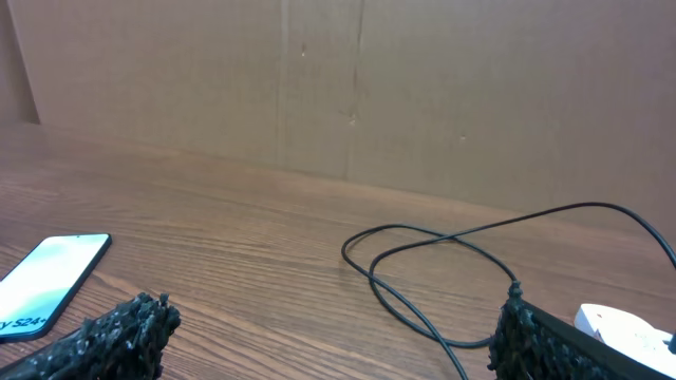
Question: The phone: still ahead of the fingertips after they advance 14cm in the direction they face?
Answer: yes

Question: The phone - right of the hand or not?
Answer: no

